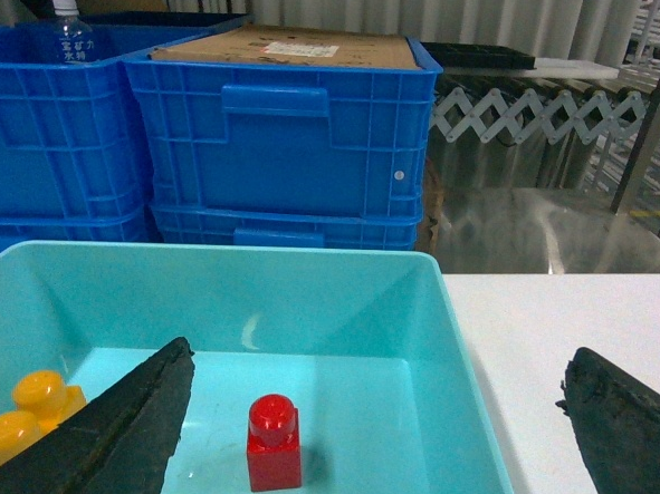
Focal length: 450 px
- Is the camera more than 0.7 metres away from pixel (214, 241)? Write 1 for yes and 0 for no.
= 0
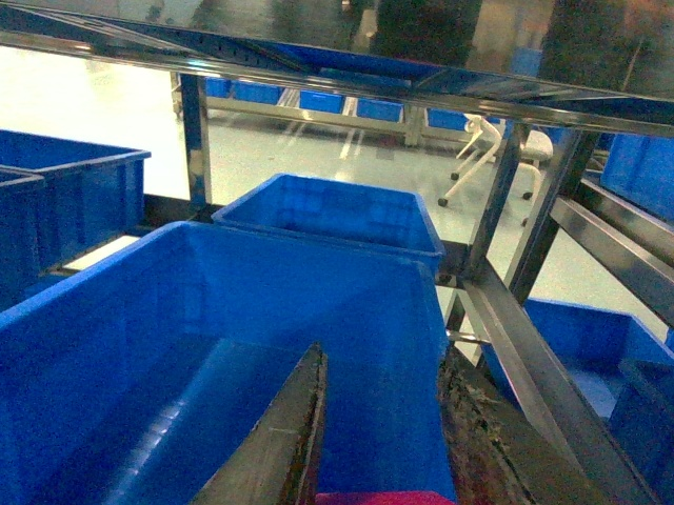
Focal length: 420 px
- Is the camera more than 1.1 metres away from pixel (590, 419)? Write 1 for yes and 0 for no.
= 0
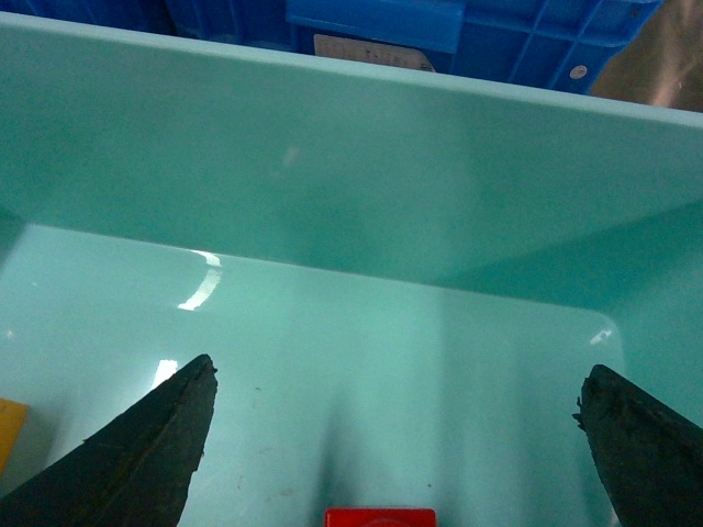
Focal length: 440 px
- Is the camera more than 0.09 metres away from pixel (322, 421)? Write 1 for yes and 0 for no.
= 1
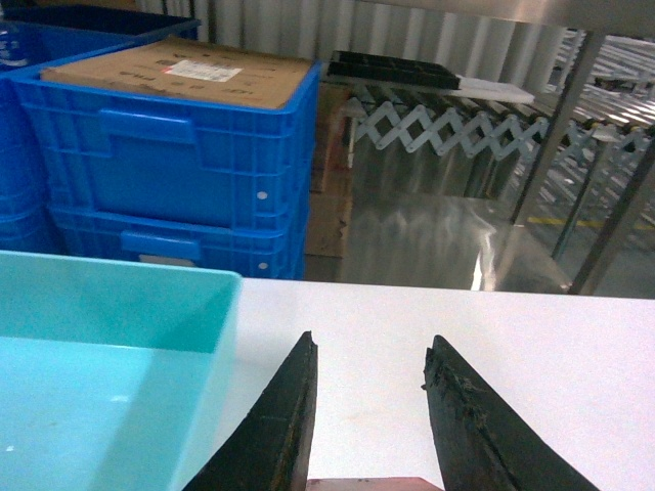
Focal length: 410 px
- Is the camera more than 0.53 metres away from pixel (184, 354)? Write 1 for yes and 0 for no.
= 0
